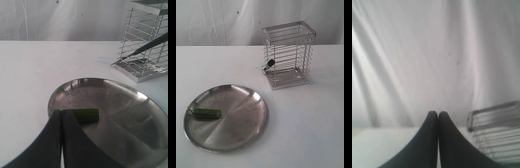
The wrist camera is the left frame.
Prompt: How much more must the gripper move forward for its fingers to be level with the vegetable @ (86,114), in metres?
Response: ~0.190 metres

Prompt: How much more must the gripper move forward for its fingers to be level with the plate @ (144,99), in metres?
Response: ~0.275 metres

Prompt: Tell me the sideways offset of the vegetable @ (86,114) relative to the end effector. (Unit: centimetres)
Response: 5.1 centimetres to the right

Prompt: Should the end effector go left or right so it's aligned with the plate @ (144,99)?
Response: right

